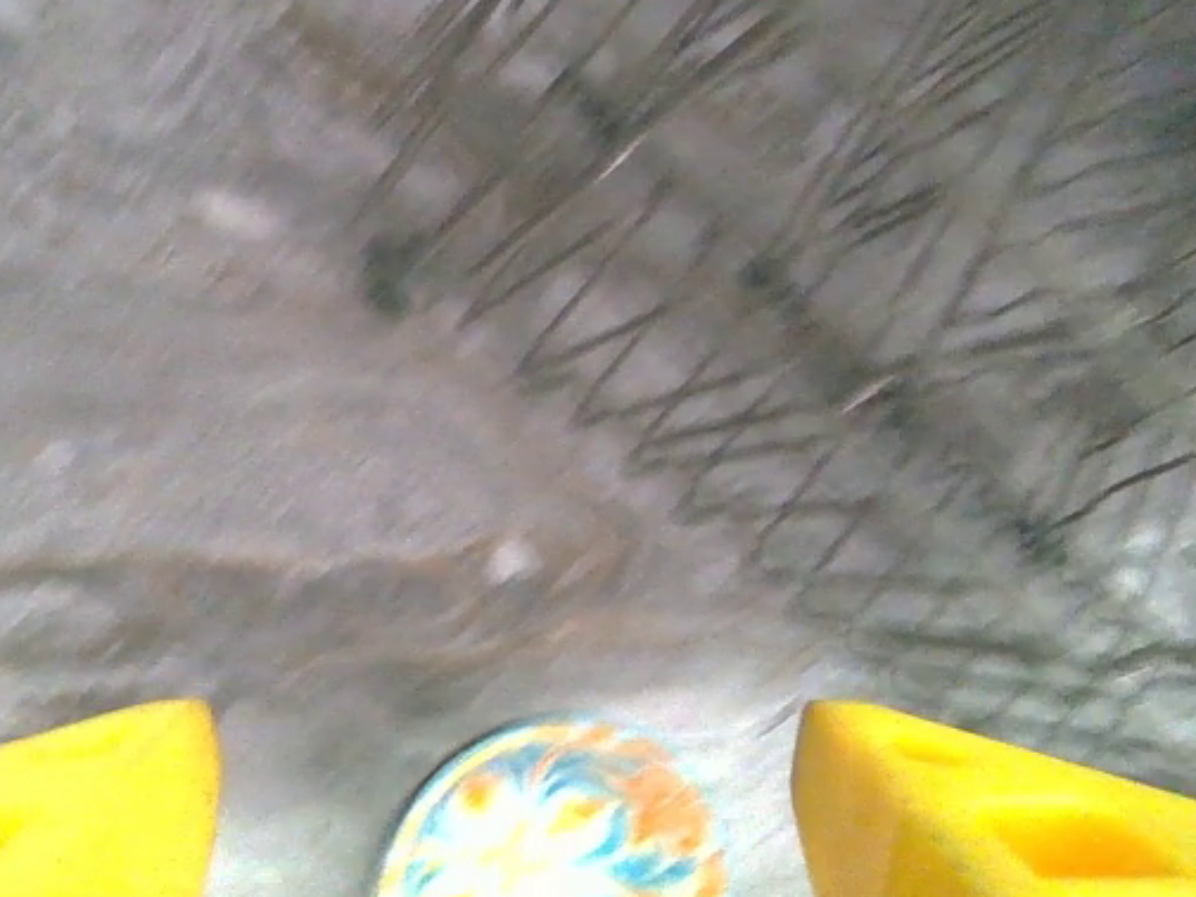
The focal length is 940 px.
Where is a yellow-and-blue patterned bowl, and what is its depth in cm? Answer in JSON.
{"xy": [563, 850], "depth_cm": 34.3}
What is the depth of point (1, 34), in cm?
34.8
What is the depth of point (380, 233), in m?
0.388
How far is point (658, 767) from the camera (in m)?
0.315
